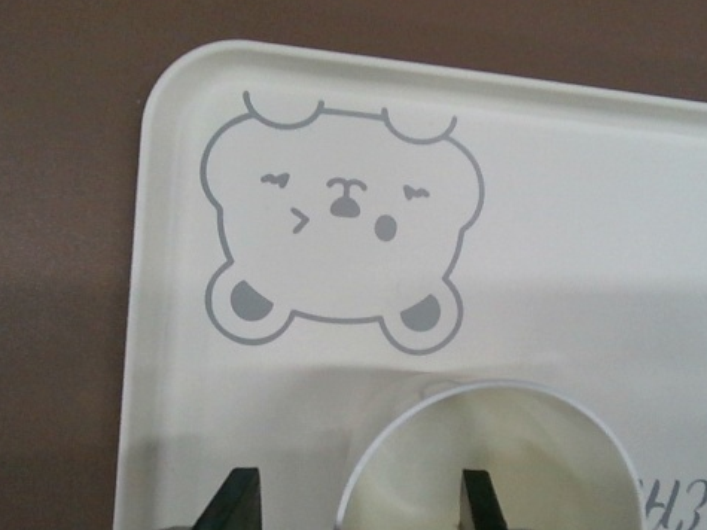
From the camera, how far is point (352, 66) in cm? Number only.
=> 21.3
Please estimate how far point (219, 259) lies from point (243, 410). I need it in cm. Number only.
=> 5.5
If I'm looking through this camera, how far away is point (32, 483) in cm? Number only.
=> 20.5
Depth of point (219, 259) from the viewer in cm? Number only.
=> 21.0
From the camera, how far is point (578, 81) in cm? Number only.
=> 22.6
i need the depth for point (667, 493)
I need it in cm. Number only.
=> 21.9
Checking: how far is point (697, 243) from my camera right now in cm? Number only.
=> 22.4
